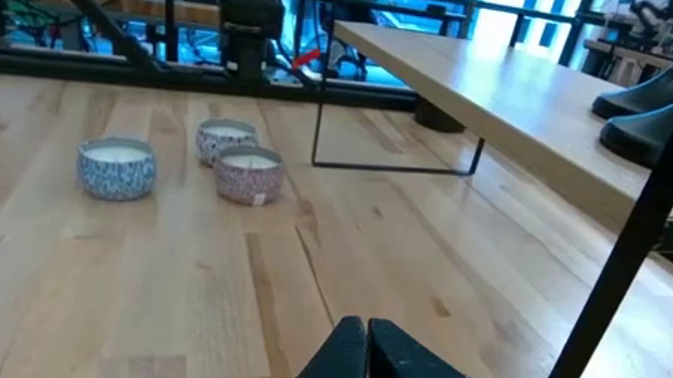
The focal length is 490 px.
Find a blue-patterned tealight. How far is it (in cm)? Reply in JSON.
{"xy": [115, 158], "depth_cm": 38.3}
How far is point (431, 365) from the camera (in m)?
0.08
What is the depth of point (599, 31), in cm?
373.0
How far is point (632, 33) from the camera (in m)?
3.47
